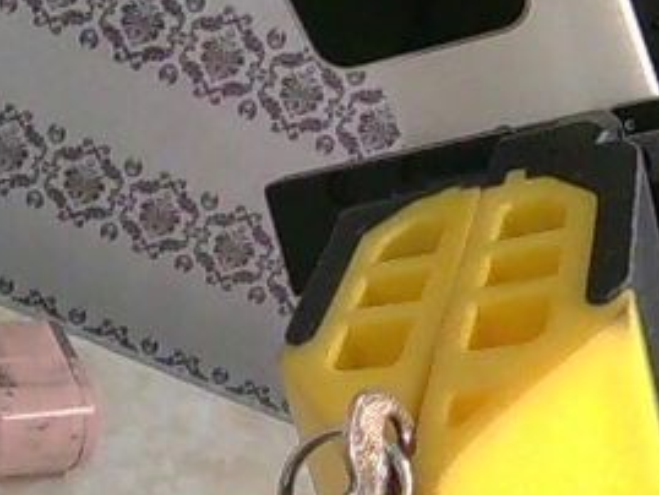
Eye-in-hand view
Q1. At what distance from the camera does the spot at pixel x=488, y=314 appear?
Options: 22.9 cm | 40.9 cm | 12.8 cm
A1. 12.8 cm

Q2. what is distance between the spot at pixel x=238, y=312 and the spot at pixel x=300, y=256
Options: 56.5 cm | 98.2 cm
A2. 56.5 cm

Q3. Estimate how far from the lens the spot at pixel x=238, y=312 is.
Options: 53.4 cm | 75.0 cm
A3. 75.0 cm

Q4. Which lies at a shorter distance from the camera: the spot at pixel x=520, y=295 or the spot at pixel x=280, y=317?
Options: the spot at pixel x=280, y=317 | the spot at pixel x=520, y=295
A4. the spot at pixel x=520, y=295

